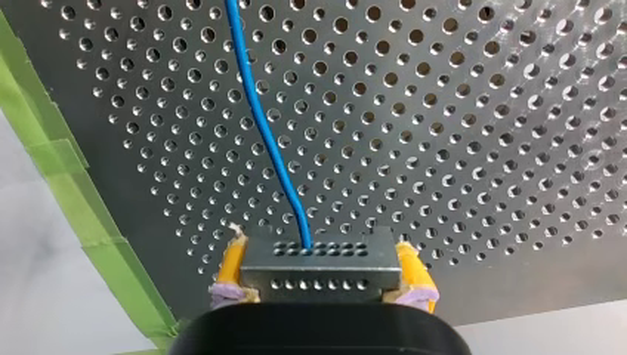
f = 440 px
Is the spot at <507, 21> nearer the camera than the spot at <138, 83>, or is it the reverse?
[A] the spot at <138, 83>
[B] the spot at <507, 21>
[B] the spot at <507, 21>
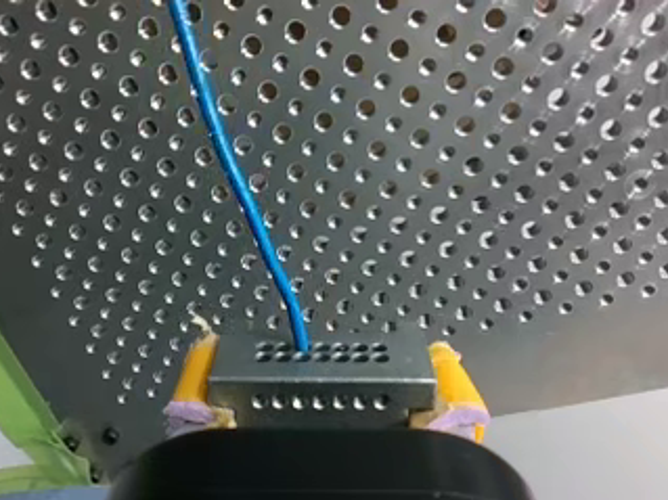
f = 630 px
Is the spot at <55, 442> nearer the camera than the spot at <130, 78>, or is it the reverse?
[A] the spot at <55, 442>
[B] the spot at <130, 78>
[B] the spot at <130, 78>
